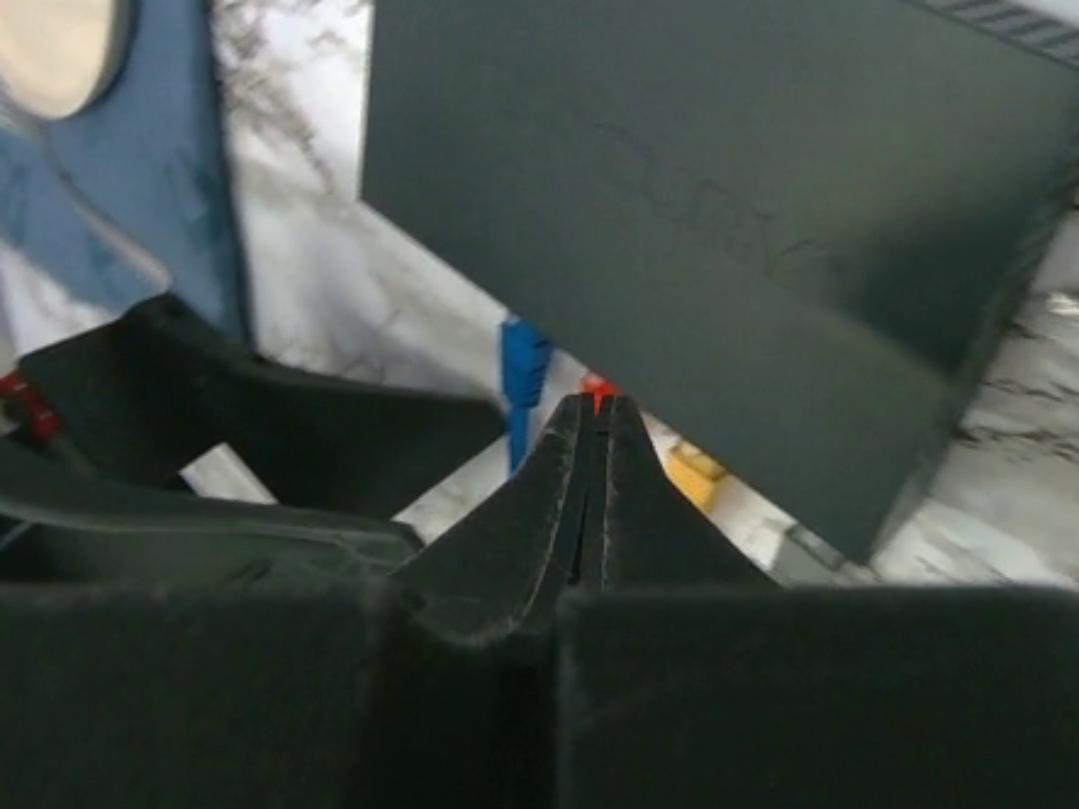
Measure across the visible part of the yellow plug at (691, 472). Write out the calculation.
Real size ≈ 1.4 cm
Endpoints: (667, 455), (716, 491)
Size in the image = √((716 - 667)² + (491 - 455)²) = 61 px
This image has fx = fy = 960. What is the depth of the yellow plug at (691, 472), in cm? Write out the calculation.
Distance from the camera = focal length × real size / size in the image = 960 × 1.4 / 61 = 22.0 cm
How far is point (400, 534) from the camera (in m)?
0.226
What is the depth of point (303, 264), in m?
0.332
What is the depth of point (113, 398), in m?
0.266
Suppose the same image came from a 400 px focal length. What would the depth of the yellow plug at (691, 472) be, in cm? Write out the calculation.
Distance from the camera = focal length × real size / size in the image = 400 × 1.4 / 61 = 9.2 cm
